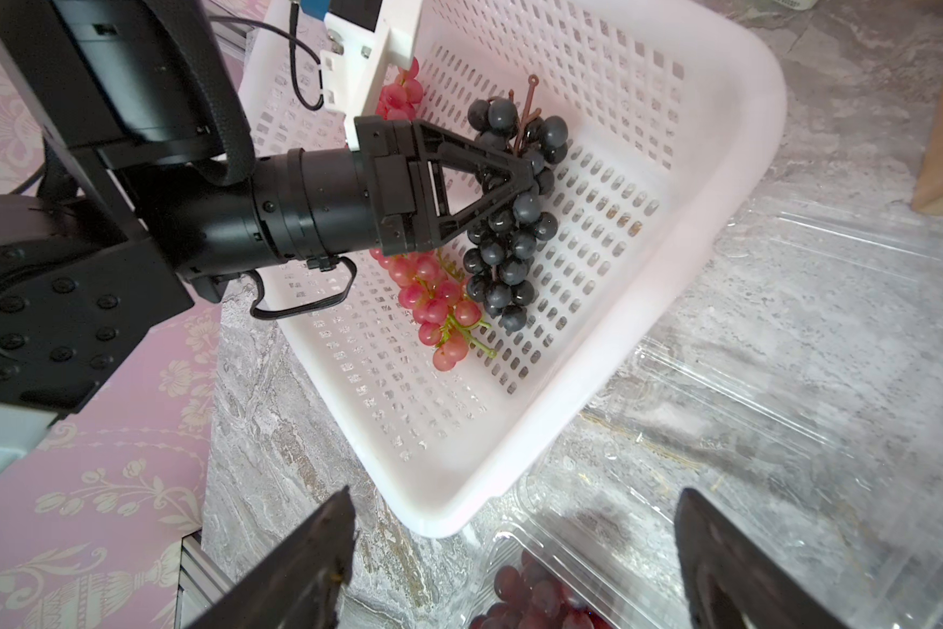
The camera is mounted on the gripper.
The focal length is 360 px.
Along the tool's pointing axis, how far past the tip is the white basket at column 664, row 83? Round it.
5in.
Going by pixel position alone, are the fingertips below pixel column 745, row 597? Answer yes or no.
No.
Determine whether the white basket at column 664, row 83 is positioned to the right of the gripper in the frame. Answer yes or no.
Yes.
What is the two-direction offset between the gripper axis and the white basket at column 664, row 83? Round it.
Right 3in / up 4in.
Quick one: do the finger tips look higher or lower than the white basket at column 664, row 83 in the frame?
Lower.
